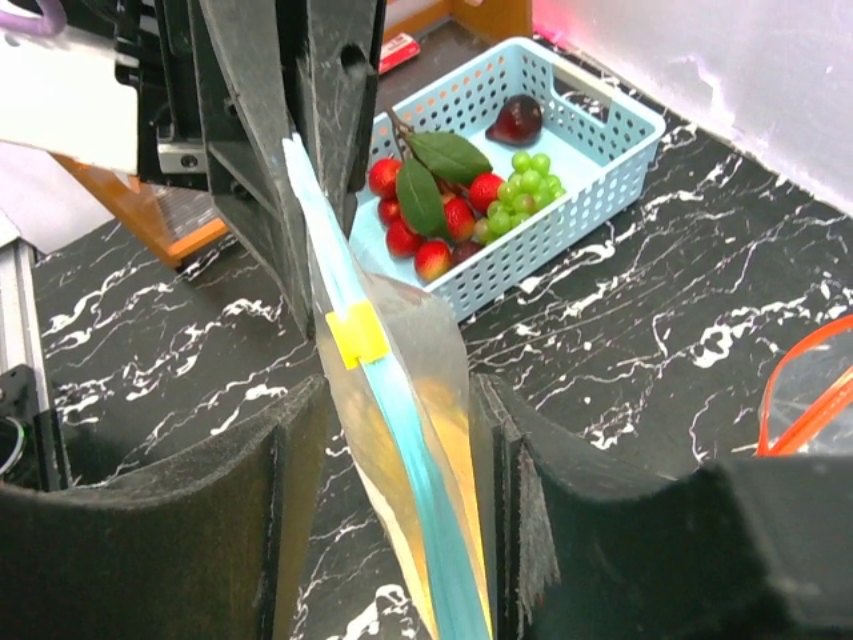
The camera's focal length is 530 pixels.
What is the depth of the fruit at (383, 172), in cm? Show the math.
Real size ≈ 3.6 cm
Endpoints: (380, 196), (386, 158)
Size in the image = √((386 - 380)² + (196 - 158)²) = 38 px
Depth = focal length · real size / size in the image = 530 · 3.6 / 38 = 50.2 cm
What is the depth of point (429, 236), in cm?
47.5
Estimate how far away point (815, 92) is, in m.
0.436
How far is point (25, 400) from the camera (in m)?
0.529
